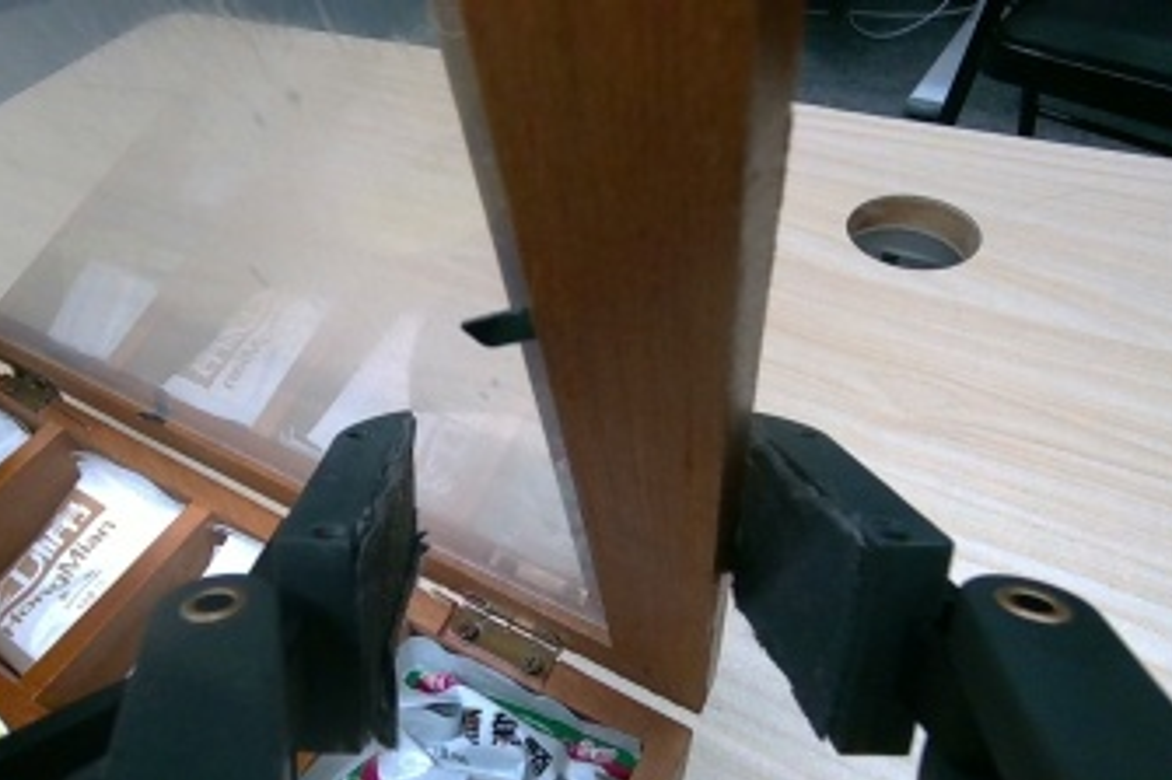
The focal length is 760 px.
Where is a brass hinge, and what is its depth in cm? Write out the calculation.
Location: (519, 645)
Edge pixels: (453, 613), (553, 663)
Apparent size = sqrt((553 - 453)^2 + (663 - 613)^2) = 112 px
Actual size: about 2.4 cm
Depth = focal length * actual size / apparent size = 760 * 2.4 / 112 = 16.3 cm
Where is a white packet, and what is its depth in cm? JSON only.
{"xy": [113, 515], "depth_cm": 21.6}
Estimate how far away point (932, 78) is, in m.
1.46
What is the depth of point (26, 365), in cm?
23.6
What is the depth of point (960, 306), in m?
0.28
